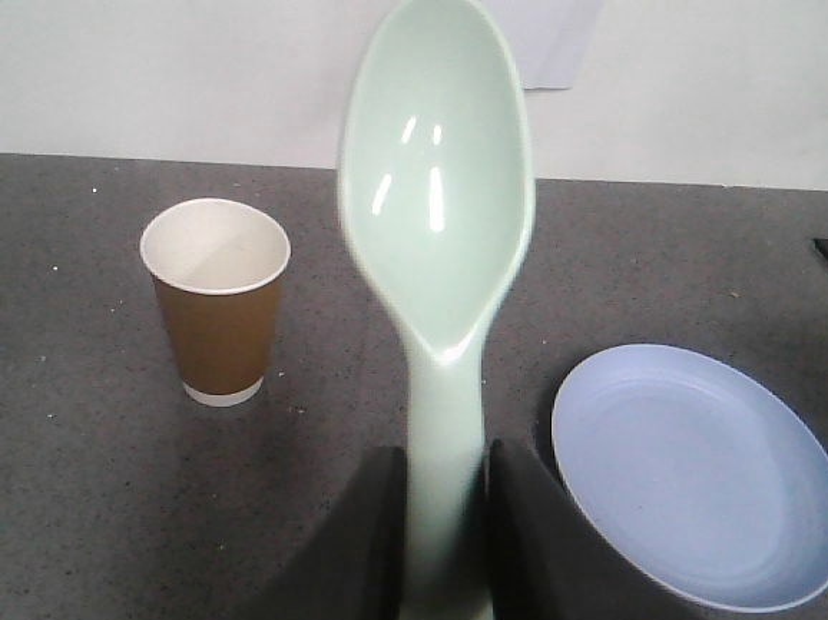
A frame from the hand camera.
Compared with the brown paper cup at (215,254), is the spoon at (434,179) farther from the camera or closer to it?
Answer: closer
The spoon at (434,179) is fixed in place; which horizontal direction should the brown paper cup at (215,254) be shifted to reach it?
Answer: right
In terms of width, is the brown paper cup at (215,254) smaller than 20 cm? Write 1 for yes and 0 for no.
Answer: 1
